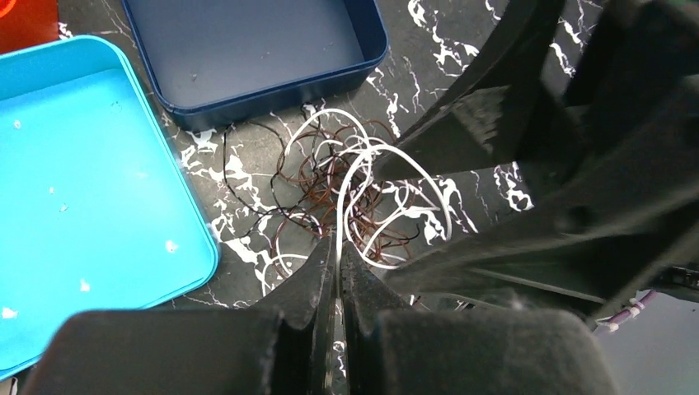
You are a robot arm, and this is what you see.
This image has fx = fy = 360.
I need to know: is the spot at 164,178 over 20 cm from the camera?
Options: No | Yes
Yes
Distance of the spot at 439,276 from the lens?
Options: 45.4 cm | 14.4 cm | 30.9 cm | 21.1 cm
14.4 cm
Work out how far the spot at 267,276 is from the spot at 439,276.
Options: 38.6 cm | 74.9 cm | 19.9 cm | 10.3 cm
19.9 cm
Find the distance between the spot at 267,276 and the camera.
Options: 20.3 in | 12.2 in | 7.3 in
12.2 in
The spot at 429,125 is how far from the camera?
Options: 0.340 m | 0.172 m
0.172 m
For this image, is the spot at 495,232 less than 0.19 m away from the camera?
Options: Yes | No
Yes
